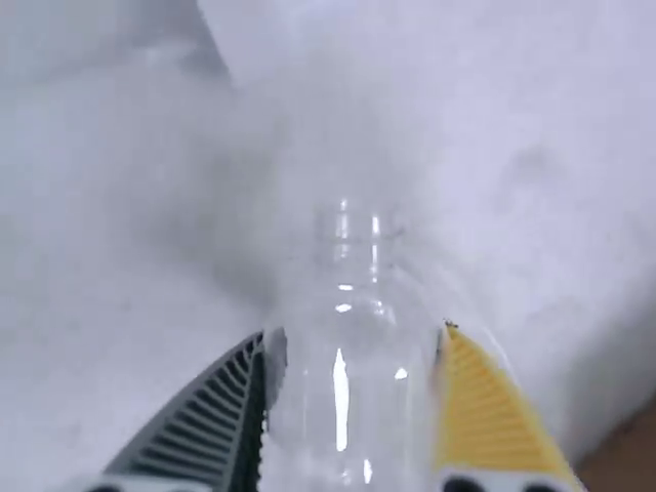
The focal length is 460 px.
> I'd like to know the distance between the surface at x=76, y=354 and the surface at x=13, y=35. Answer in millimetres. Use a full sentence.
The distance separating the surface at x=76, y=354 and the surface at x=13, y=35 is roughly 85 mm.
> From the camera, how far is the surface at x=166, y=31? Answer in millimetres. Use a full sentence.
From the lens, the surface at x=166, y=31 is about 116 mm away.
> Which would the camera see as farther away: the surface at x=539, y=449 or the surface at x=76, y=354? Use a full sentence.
Between the surface at x=539, y=449 and the surface at x=76, y=354, the greater distance from the camera belongs to the surface at x=76, y=354.
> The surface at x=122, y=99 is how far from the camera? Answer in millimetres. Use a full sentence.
Along the camera's viewing axis, the surface at x=122, y=99 is 119 mm out.
